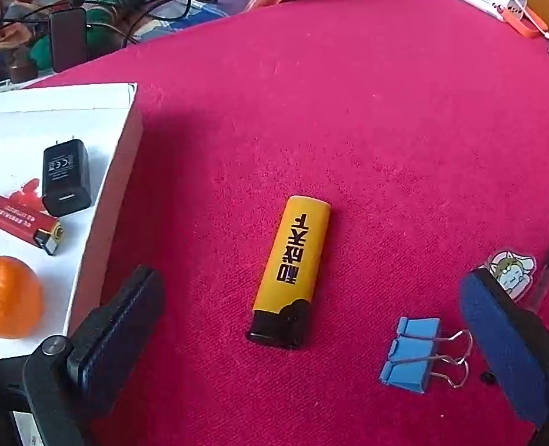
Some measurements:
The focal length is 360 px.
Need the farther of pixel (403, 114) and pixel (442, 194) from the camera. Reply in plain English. Looks like pixel (403, 114).
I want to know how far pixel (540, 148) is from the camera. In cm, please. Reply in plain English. That's 23 cm.
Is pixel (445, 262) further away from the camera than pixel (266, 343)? yes
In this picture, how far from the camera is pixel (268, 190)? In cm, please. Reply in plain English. Estimated at 21 cm.
